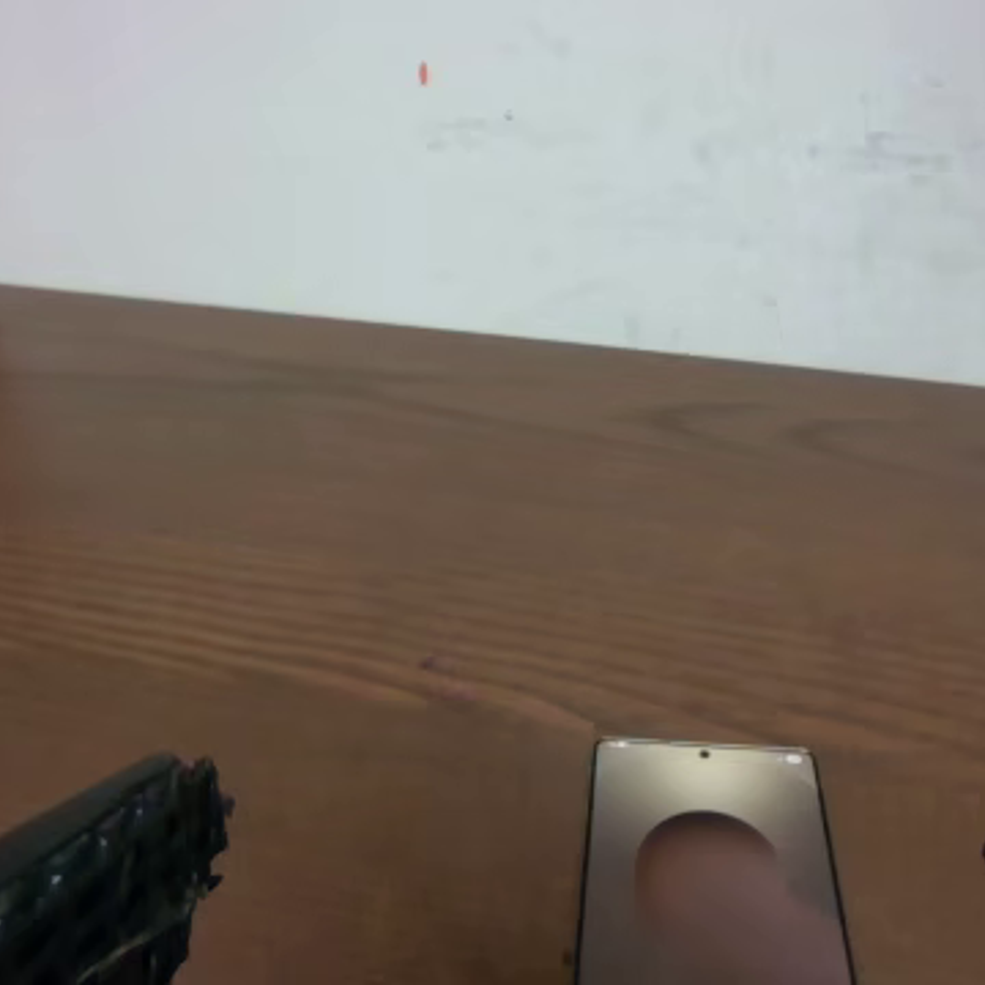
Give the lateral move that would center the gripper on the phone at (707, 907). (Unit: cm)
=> 3.0 centimeters right
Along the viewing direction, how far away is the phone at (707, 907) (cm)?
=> About 26.6 centimeters
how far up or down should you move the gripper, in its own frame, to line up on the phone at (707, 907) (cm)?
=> 15.6 centimeters down
